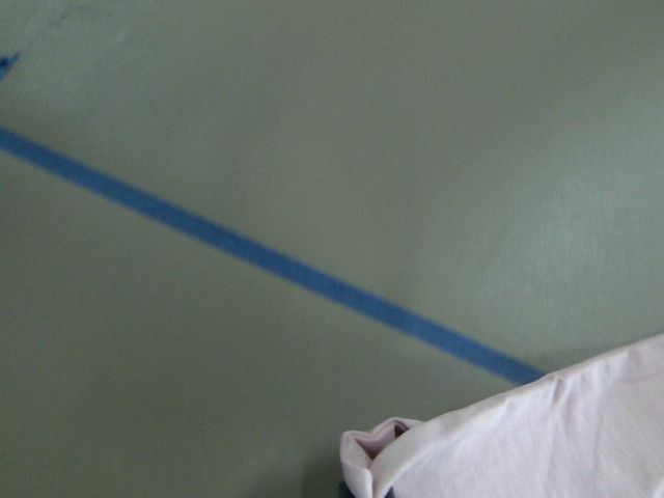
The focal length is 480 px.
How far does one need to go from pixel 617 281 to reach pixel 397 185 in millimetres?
113

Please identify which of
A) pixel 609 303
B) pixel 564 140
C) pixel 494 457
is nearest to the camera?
pixel 494 457

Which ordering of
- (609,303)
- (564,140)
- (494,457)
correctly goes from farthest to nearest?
(564,140)
(609,303)
(494,457)

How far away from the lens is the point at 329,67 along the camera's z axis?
0.813 ft

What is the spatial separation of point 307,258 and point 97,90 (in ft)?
0.44

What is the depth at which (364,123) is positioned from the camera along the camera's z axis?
241mm

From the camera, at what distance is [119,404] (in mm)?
196

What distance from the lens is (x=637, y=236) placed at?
0.24 m

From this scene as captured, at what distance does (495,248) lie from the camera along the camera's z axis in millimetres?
225

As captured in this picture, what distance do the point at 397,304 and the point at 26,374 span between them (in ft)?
0.51

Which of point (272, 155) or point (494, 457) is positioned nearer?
point (494, 457)

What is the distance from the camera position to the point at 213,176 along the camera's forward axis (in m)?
0.23

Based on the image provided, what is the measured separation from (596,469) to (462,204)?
12.6 cm

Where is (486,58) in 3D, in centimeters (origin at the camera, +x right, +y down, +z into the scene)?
(8.2, -10.3, 25.8)

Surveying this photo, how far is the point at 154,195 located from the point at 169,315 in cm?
5.6

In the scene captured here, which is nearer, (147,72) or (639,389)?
(639,389)

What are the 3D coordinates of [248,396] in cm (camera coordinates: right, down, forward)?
(-3.5, 6.0, 20.0)

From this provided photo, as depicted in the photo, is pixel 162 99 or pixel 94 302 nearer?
pixel 94 302

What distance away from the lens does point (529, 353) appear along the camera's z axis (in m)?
0.21

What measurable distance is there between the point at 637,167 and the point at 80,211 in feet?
0.90

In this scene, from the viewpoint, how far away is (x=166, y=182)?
0.22m

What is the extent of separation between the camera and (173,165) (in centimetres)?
22.5

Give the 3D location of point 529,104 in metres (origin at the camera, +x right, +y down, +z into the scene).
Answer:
(0.104, -0.078, 0.254)
